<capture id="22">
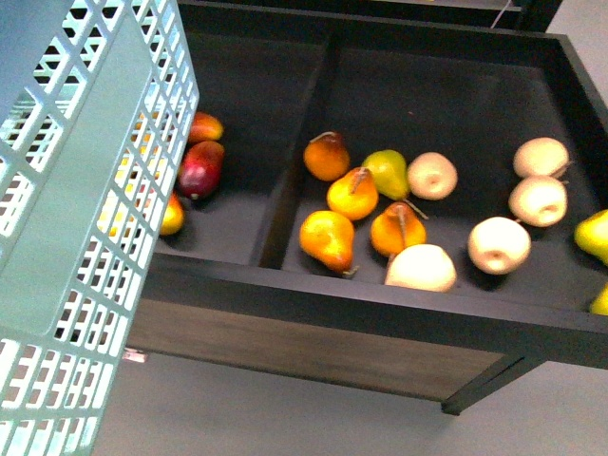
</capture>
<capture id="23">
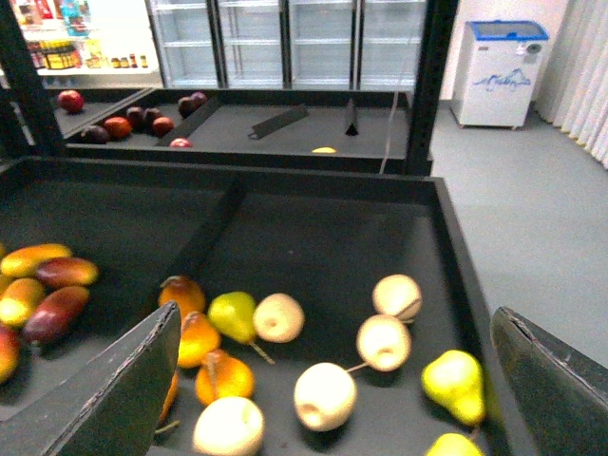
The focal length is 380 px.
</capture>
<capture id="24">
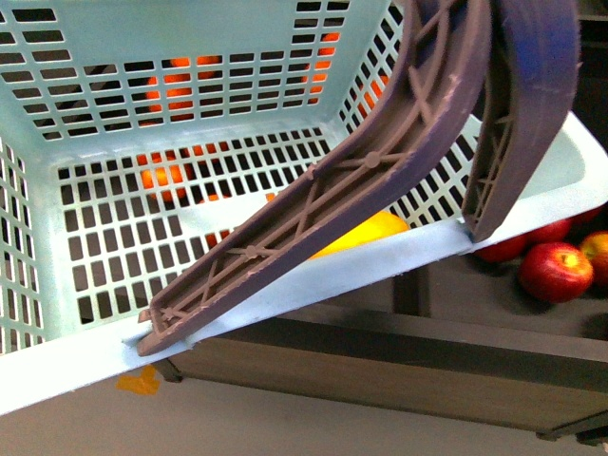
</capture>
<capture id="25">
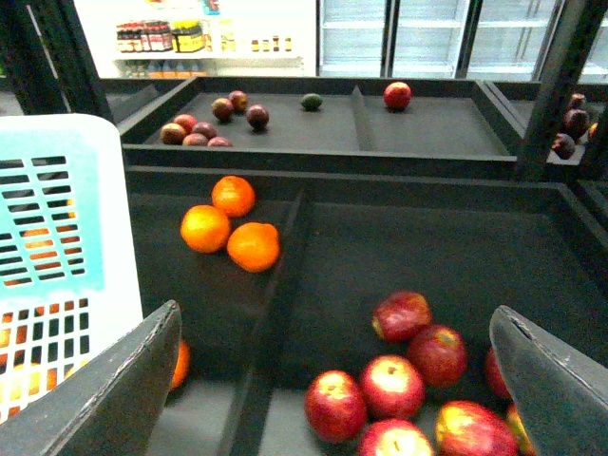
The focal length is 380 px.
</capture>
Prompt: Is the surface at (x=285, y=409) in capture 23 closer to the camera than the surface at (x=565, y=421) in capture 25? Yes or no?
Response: No.

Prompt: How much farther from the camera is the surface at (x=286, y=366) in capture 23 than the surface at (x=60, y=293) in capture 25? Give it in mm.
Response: 193 mm.

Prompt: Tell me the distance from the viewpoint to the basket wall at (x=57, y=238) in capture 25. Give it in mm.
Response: 353 mm.

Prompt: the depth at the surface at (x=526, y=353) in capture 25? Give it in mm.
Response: 85 mm.

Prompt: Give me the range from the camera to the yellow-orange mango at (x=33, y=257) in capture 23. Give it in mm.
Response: 773 mm.

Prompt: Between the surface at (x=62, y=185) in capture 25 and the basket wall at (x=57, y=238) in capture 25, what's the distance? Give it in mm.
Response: 58 mm.

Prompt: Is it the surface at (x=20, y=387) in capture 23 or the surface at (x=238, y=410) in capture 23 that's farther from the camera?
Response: The surface at (x=20, y=387) in capture 23.

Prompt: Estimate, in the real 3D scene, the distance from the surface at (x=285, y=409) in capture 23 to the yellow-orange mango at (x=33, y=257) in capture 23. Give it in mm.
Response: 621 mm.

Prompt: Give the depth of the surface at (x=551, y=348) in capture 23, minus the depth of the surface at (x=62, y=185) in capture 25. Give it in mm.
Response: -246 mm.

